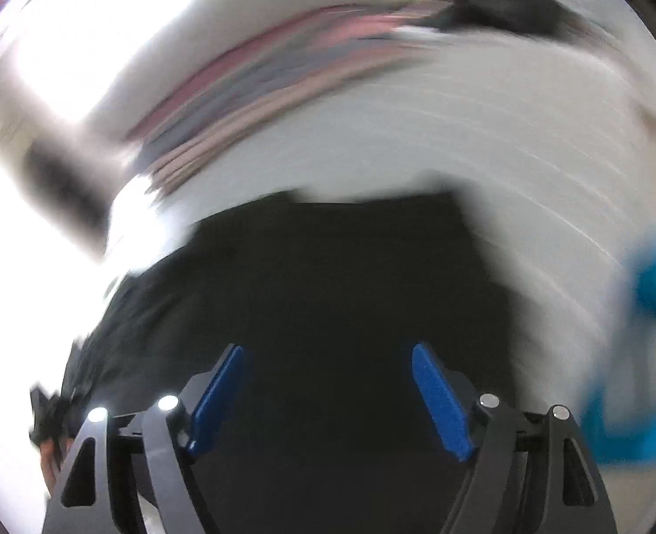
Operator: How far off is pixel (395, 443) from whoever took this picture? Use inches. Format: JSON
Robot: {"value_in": 6.2}
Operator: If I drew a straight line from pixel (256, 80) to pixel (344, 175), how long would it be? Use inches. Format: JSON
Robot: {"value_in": 19.6}
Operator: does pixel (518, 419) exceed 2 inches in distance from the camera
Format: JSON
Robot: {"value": true}
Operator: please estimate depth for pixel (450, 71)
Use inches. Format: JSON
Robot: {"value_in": 17.6}
